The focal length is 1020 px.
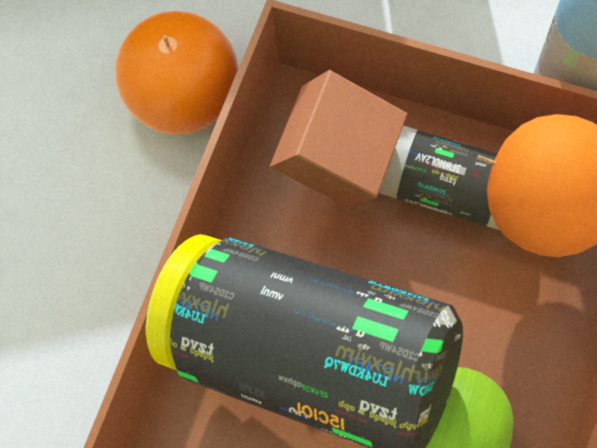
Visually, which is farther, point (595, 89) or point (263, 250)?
point (595, 89)

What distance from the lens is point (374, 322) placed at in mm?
492

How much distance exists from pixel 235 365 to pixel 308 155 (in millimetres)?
129

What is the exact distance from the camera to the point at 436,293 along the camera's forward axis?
2.082ft

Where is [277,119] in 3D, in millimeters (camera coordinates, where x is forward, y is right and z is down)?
(679, -14, -70)

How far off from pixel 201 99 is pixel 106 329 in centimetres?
15.6

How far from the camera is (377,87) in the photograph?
2.222ft

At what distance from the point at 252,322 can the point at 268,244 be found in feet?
0.488

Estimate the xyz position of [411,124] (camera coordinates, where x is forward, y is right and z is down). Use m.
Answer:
(0.673, 0.075, -0.066)

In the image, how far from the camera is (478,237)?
2.116ft

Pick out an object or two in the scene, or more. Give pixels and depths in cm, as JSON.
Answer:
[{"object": "jar", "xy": [306, 341], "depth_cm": 49.5}, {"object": "block", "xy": [339, 140], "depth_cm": 57.8}]

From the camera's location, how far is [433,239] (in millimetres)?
646

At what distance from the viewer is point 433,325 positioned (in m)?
0.488

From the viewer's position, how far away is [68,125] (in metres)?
0.688

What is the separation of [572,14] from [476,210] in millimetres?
128

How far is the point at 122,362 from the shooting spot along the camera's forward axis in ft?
1.824

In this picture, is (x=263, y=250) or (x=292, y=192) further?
(x=292, y=192)
